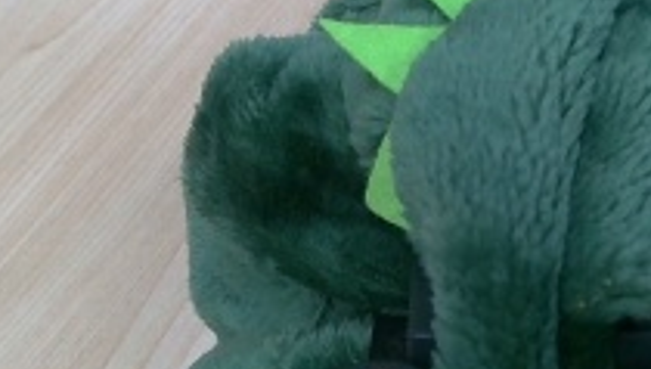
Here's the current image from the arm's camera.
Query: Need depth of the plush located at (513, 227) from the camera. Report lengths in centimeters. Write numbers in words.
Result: seven centimetres
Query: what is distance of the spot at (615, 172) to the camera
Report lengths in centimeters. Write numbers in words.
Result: seven centimetres
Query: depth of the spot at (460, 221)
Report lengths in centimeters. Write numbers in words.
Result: seven centimetres
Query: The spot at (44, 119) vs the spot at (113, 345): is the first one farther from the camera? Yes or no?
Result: yes
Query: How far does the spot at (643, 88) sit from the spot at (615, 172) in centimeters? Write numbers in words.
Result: one centimetre
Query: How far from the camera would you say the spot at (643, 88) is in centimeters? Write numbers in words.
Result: seven centimetres
